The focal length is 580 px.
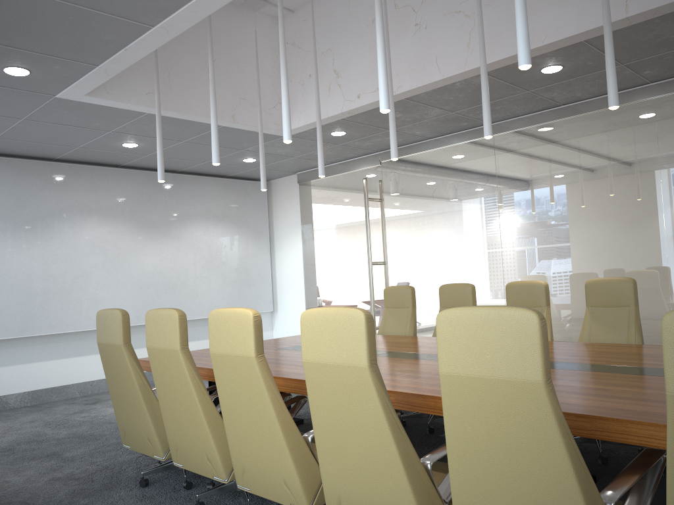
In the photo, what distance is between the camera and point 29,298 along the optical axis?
26.5 ft

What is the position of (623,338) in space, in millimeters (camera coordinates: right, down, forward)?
(2460, 743, 5008)

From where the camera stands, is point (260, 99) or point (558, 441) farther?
point (260, 99)

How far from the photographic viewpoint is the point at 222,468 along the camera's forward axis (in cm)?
371

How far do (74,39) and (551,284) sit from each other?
19.4ft

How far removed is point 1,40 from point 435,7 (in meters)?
3.97

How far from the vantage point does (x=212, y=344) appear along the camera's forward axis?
3395 millimetres

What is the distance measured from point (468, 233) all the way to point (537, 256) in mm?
1058

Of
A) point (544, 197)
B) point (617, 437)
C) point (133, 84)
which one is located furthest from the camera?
point (544, 197)

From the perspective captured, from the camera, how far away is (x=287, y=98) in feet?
15.1

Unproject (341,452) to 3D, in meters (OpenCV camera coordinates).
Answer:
(0.02, 0.97, 2.83)

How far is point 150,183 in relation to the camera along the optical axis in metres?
9.49

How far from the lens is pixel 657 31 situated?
5.04m

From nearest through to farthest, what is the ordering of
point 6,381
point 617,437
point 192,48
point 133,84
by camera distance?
point 617,437 < point 133,84 < point 192,48 < point 6,381

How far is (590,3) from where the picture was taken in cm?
487

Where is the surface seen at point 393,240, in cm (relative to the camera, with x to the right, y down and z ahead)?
(89, -19, 916)

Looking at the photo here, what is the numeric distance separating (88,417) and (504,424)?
6399 mm

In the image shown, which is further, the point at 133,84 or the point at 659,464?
the point at 133,84

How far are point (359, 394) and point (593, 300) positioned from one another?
3447 mm

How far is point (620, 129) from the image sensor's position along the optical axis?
6773 millimetres

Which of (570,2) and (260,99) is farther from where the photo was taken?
(260,99)

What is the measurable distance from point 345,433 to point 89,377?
7177mm

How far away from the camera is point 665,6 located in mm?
4510
